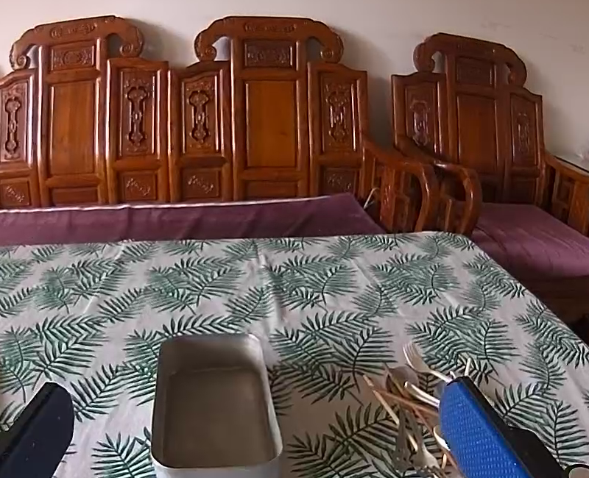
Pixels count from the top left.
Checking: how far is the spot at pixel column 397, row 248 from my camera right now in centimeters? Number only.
96
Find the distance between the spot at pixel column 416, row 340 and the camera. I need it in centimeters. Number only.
65
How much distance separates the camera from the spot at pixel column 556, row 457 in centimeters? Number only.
42
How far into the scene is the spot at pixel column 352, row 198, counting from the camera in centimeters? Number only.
158
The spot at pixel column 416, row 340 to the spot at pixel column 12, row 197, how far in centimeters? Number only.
149
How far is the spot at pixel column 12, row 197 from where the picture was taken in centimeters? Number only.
144
